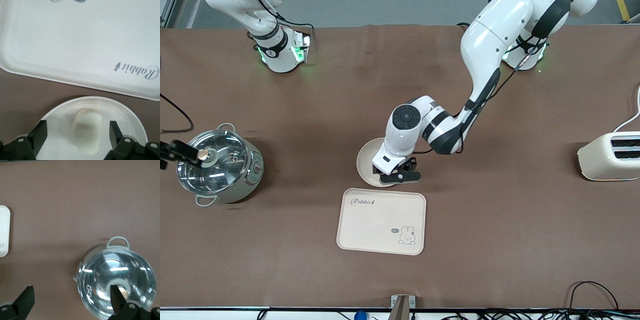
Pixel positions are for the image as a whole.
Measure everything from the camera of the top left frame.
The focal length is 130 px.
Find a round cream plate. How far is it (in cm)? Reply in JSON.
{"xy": [129, 121], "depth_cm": 21.6}
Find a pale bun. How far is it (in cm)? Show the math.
Location: (86, 130)
Opposite edges: (83, 153), (89, 109)
Size in pixels = √((89 − 83)² + (153 − 109)²) = 44 px
True size ≈ 6.2 cm
Depth = focal length × true size / size in pixels = 130 × 6.2 / 44 = 18.3 cm
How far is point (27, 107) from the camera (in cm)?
20.3
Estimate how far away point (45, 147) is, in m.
0.198
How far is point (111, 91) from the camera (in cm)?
21.5
